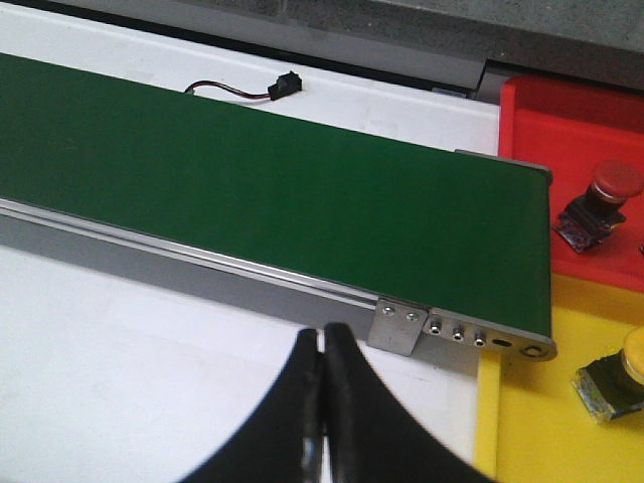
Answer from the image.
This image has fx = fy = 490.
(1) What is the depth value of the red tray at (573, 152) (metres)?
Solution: 0.506 m
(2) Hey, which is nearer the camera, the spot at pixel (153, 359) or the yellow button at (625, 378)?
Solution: the yellow button at (625, 378)
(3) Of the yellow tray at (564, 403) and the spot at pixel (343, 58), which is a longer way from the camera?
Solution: the spot at pixel (343, 58)
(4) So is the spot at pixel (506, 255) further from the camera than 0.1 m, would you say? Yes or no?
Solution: yes
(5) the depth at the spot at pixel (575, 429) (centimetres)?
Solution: 34.0 cm
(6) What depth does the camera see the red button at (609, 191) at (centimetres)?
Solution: 37.7 cm
